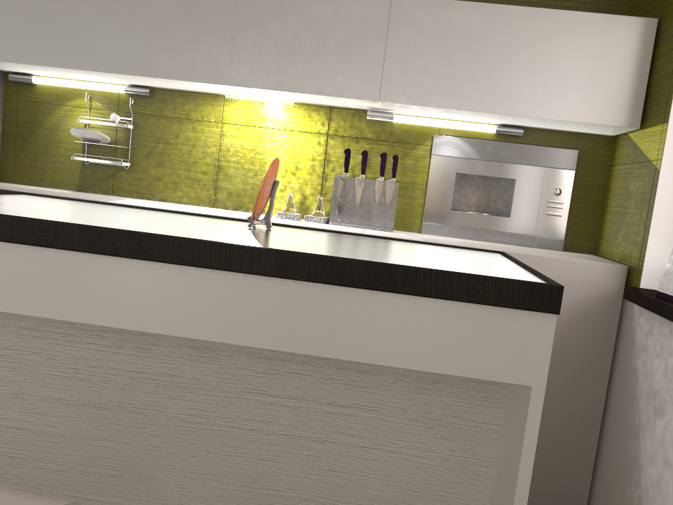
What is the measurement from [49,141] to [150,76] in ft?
2.58

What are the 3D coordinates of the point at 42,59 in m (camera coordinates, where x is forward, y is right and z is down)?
(2.71, -1.28, -0.84)

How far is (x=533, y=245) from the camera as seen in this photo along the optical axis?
289 centimetres

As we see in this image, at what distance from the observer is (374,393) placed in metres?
1.40

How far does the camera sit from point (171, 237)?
1190 mm

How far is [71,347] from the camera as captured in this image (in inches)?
57.5

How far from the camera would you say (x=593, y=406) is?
2.49 meters

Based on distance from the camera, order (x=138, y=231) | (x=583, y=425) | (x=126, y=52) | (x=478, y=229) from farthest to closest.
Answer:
1. (x=478, y=229)
2. (x=126, y=52)
3. (x=583, y=425)
4. (x=138, y=231)

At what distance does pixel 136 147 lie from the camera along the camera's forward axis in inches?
120

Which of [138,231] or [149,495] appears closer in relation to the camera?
[138,231]

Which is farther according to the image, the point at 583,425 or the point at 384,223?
the point at 384,223

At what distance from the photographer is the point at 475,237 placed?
2.91 m

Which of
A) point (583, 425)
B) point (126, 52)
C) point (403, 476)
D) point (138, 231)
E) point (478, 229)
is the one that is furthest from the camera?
point (478, 229)

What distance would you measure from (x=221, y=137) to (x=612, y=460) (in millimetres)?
2213

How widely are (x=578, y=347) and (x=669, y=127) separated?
0.90 m

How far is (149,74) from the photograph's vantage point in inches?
105

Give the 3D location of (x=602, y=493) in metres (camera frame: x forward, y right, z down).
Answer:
(2.43, 1.05, 0.95)

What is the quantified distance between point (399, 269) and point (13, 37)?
2.39 meters

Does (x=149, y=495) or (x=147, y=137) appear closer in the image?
(x=149, y=495)

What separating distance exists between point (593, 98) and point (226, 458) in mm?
2000

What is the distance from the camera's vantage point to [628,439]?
2254mm

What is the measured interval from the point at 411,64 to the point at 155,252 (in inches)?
66.8

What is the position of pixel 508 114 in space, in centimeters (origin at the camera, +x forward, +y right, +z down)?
(253, 70, -57)
